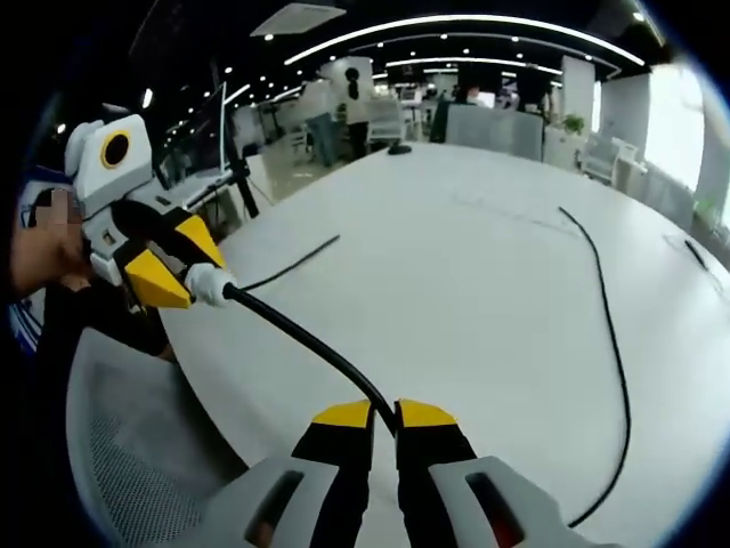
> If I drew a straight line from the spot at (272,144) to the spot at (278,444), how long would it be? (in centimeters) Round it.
576 centimeters
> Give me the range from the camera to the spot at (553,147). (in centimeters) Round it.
216 centimeters
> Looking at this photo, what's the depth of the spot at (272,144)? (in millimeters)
4382 millimeters
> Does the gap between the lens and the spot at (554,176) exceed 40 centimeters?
yes
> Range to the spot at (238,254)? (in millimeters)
456 millimeters
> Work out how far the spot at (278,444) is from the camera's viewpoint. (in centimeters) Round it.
19 centimeters
